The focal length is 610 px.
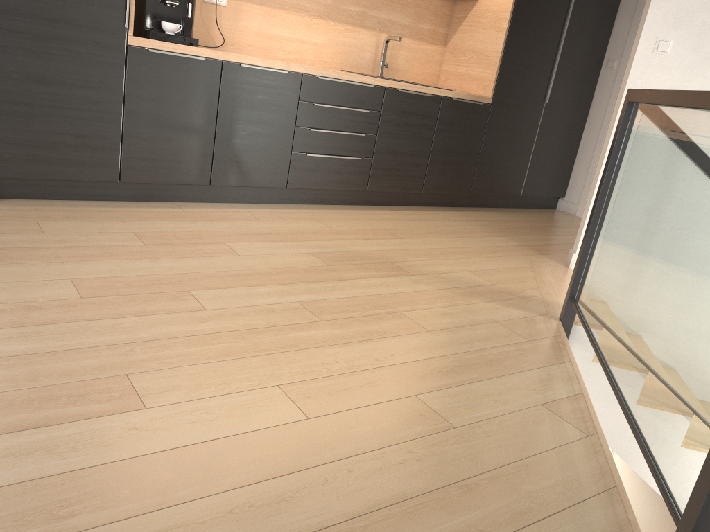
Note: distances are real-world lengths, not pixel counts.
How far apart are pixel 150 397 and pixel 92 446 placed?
0.24 meters

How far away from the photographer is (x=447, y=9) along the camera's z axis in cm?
475

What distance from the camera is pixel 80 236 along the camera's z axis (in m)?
2.68

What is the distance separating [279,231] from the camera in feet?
10.8

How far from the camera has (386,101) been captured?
4006mm

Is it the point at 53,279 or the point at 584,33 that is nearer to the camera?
the point at 53,279

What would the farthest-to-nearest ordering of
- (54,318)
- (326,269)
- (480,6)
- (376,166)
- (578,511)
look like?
(480,6), (376,166), (326,269), (54,318), (578,511)

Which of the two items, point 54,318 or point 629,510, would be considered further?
point 54,318

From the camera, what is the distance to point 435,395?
1.88 metres

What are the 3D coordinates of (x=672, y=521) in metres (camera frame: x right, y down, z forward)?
(2.48, 2.00, 4.80)

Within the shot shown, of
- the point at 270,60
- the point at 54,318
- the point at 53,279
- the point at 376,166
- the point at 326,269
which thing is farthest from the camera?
the point at 376,166

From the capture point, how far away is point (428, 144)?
4.33 metres

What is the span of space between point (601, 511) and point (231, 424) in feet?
3.04

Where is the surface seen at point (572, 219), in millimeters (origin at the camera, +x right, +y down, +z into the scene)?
(1816, -385, 5136)

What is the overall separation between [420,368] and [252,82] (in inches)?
83.5

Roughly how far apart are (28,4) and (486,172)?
3.23 meters

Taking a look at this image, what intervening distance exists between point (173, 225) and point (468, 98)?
94.2 inches

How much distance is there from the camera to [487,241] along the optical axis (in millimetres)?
3890

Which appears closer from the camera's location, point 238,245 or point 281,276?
point 281,276

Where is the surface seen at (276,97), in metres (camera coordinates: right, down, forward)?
(-0.46, -0.98, 3.56)

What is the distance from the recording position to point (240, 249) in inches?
114

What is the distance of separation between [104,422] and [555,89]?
4.42 m

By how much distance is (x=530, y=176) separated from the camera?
508 centimetres
